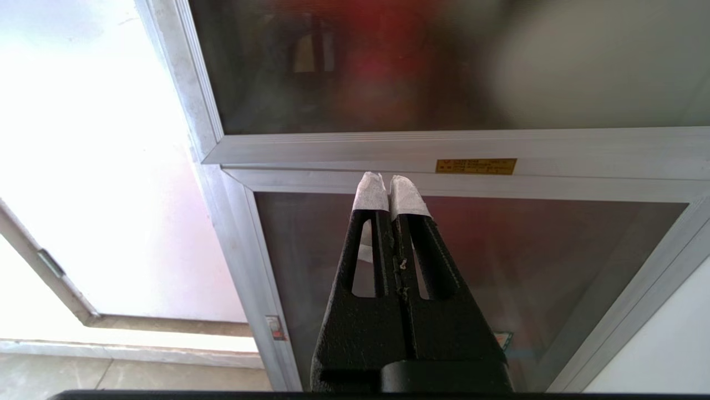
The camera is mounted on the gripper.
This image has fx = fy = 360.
<question>quick q: the yellow label near column 475, row 165 under 0.2m from the cam? Return a boolean.</question>
<answer>false</answer>
<question>Depth ordering question: the point at column 688, row 337 in front of the point at column 70, row 69 relative to the camera? Return a boolean.</question>
<answer>true</answer>
<question>How much depth separates the point at column 465, row 89 from the point at column 102, row 31?</question>
<answer>~0.201m</answer>
<question>Give me the range from the camera to the point at column 237, row 359.</question>
<answer>~1.119m</answer>
<question>Which of the two, the point at column 544, row 215 or the point at column 18, row 274, is further from the camera?</question>
<answer>the point at column 18, row 274</answer>
